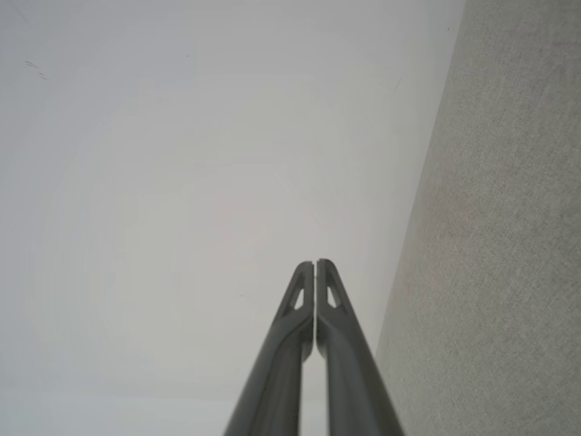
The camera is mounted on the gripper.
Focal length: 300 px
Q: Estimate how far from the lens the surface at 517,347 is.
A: 181 millimetres
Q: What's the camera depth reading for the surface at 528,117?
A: 178 millimetres
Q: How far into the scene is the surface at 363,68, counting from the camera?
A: 492 millimetres
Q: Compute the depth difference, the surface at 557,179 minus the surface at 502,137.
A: -51 millimetres
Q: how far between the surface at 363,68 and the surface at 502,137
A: 347 millimetres
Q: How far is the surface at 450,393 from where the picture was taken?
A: 265 millimetres
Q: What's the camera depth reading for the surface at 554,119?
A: 157 millimetres
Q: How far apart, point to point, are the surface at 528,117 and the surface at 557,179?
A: 49 millimetres
